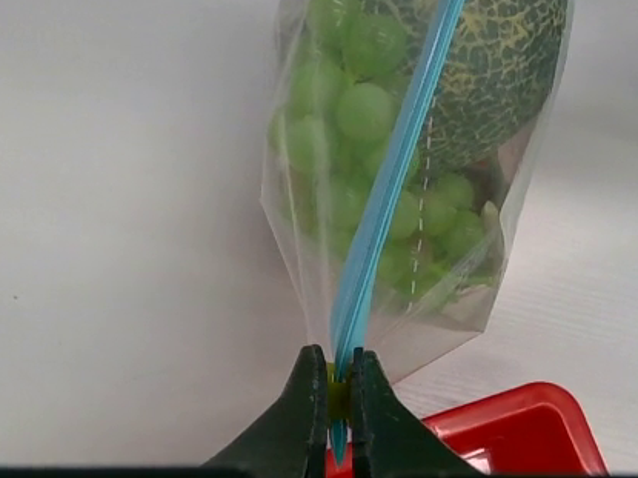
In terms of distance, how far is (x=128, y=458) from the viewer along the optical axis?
13.67 inches

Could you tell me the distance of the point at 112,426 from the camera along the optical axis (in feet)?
1.164

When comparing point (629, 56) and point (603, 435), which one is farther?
point (629, 56)

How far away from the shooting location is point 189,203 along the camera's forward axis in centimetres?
41.2

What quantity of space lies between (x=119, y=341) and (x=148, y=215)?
0.086m

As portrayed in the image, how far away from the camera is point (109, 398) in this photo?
1.184 feet

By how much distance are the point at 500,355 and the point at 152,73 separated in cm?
31.6

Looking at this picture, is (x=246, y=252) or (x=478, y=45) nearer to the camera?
(x=478, y=45)

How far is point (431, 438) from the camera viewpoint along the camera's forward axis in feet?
0.289

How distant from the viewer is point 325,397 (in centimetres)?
10.9

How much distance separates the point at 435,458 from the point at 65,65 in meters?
0.452

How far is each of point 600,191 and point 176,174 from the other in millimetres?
297

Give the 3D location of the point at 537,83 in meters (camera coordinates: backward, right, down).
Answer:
(-0.222, 0.081, -0.057)

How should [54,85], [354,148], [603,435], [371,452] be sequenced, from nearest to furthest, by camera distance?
[371,452]
[354,148]
[603,435]
[54,85]

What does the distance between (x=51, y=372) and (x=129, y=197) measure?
0.406 feet

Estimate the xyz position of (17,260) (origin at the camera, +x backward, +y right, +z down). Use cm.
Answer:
(-39.6, -19.4, 1.5)

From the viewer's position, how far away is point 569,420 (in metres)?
0.280

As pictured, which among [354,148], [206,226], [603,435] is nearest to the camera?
[354,148]

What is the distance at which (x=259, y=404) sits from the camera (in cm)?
35.9

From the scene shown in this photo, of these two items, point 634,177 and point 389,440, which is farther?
point 634,177

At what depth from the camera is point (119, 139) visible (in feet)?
1.415

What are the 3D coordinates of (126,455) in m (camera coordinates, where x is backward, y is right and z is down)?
(-0.348, -0.113, 0.127)

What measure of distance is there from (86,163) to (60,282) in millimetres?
86
